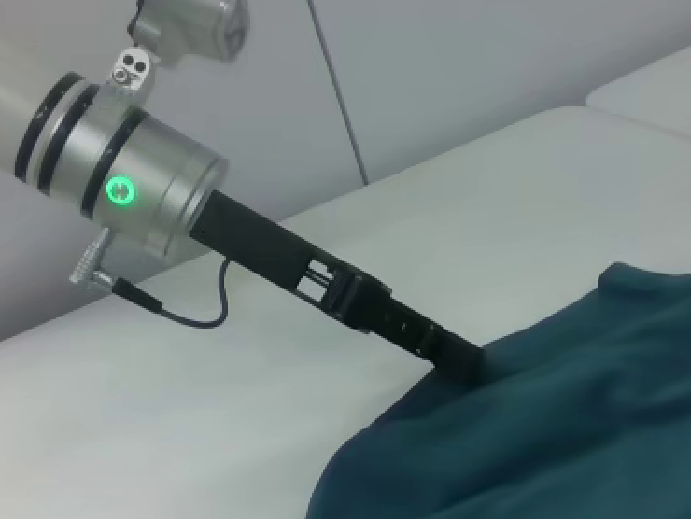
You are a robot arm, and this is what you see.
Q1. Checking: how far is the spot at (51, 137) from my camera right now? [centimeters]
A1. 47.5 cm

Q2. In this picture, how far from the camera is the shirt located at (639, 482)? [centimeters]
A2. 45.2 cm

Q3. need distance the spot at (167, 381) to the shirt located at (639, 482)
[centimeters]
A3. 31.4 cm

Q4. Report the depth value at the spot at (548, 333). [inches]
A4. 22.7 in

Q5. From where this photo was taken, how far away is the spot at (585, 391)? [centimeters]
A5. 50.2 cm

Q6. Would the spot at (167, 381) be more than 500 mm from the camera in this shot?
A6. yes

